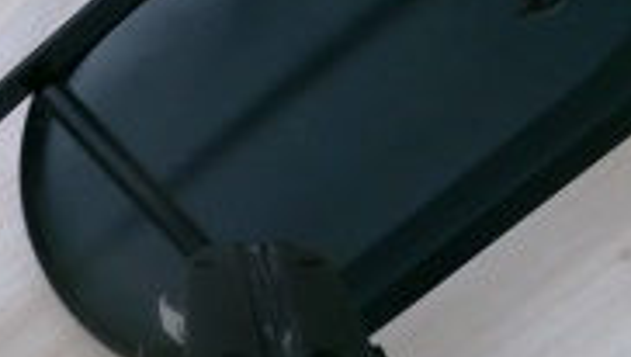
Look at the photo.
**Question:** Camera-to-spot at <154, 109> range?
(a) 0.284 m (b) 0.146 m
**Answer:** (a) 0.284 m

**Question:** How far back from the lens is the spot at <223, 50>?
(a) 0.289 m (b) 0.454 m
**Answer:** (a) 0.289 m

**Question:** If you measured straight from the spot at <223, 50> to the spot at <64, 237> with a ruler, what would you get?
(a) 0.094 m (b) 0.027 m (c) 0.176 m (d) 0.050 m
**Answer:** (a) 0.094 m

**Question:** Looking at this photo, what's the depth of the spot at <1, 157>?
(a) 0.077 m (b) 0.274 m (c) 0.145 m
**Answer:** (b) 0.274 m

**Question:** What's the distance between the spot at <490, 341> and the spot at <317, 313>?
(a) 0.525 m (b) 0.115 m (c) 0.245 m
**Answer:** (c) 0.245 m

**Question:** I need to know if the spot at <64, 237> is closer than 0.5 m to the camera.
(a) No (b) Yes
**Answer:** (b) Yes

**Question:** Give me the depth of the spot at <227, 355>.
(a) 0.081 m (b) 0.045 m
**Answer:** (a) 0.081 m

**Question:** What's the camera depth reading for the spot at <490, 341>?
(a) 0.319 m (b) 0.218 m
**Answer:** (a) 0.319 m

